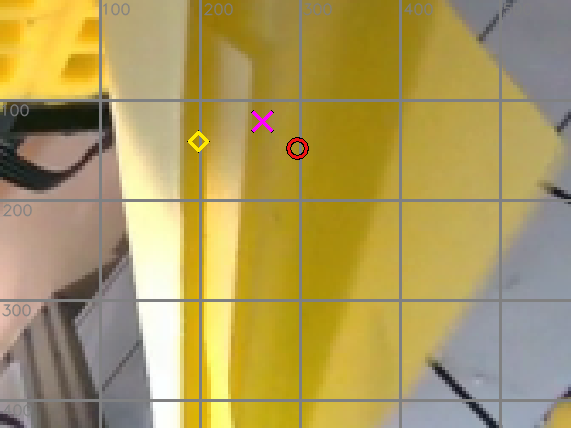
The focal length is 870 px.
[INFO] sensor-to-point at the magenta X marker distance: 8.4 cm.
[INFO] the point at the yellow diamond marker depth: 8.7 cm.
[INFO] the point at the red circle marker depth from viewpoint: 9.0 cm.
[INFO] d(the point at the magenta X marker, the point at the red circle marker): 0.7 cm.
